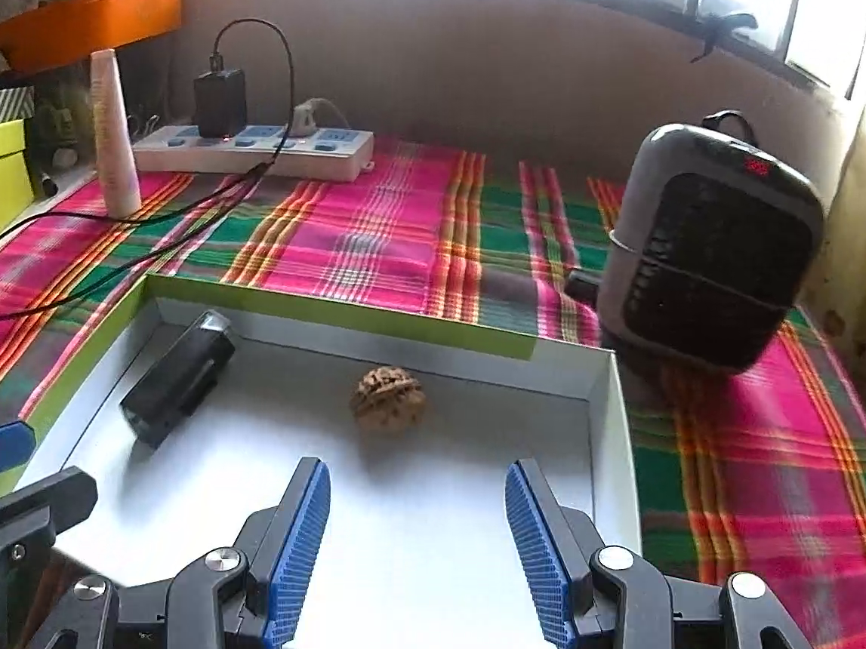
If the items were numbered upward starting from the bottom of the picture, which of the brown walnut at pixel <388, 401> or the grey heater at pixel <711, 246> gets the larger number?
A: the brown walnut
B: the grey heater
B
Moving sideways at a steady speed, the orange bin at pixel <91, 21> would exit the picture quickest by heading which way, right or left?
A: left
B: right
A
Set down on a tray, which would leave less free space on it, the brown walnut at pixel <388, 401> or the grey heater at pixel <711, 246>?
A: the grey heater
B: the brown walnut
A
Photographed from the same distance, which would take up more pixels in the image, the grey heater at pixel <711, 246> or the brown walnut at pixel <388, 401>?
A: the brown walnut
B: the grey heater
B
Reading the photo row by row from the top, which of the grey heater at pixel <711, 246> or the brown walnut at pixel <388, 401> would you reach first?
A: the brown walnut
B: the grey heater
B
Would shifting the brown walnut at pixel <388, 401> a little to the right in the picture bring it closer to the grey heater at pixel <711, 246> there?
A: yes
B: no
A
